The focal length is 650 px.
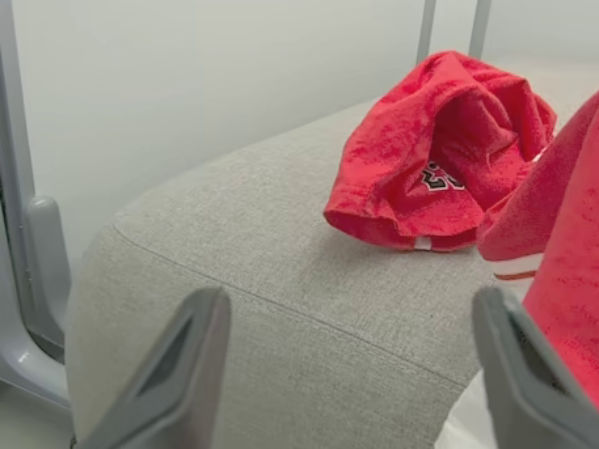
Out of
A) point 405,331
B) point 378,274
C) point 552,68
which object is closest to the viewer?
point 405,331

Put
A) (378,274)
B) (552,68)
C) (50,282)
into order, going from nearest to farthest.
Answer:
(378,274) → (50,282) → (552,68)

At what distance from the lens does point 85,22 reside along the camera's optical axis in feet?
2.42

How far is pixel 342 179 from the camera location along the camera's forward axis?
15.52 inches

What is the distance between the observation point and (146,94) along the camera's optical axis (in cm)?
84.6

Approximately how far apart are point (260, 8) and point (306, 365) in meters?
0.73

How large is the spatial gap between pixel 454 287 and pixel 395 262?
0.143 ft

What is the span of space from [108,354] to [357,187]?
0.763 ft

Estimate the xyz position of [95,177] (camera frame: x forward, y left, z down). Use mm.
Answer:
(813, 246, -56)

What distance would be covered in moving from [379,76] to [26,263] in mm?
862

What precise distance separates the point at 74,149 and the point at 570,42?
1023 mm

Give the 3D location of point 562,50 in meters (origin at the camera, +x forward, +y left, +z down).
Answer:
(1.323, -0.555, -0.369)

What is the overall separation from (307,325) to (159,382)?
31.1cm

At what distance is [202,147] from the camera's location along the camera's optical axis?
3.172ft

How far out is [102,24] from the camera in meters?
0.76

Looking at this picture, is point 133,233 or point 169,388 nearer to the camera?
point 169,388

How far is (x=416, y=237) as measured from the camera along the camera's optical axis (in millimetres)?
411

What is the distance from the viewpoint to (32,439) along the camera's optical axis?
2.453 feet

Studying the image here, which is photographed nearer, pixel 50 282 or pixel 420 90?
pixel 420 90

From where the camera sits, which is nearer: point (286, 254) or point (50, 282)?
point (286, 254)

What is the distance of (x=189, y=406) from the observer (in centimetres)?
8.2

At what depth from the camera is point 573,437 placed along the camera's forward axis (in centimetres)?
6.2

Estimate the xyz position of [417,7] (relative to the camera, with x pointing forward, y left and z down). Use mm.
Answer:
(1443, -264, -486)
